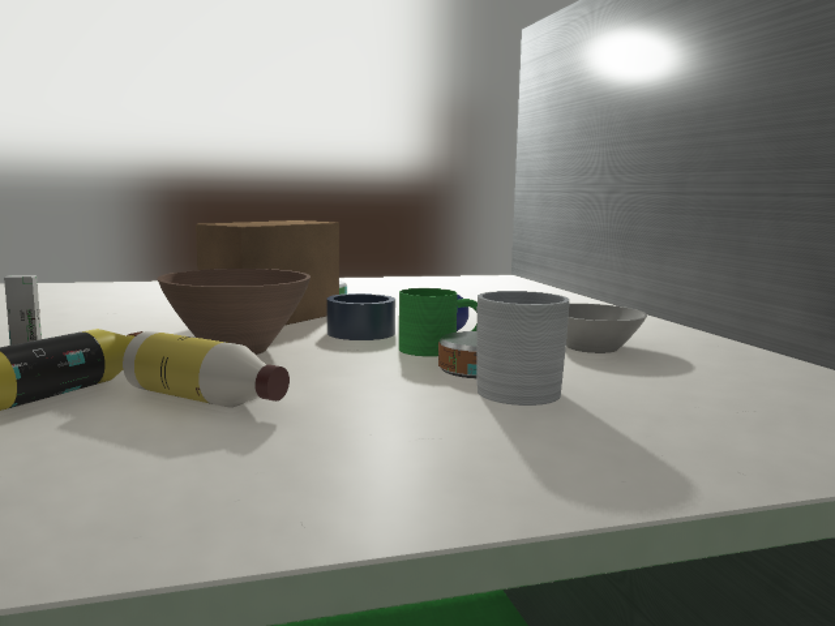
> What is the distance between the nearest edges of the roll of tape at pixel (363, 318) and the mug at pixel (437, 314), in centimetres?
4.6
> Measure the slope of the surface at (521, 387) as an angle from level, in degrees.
87
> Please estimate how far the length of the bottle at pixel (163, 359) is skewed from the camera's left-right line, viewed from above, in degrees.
27
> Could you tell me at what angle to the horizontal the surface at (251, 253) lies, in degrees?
90
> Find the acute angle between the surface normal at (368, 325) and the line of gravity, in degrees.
90
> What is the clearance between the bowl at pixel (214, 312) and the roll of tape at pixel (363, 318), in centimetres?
5.8
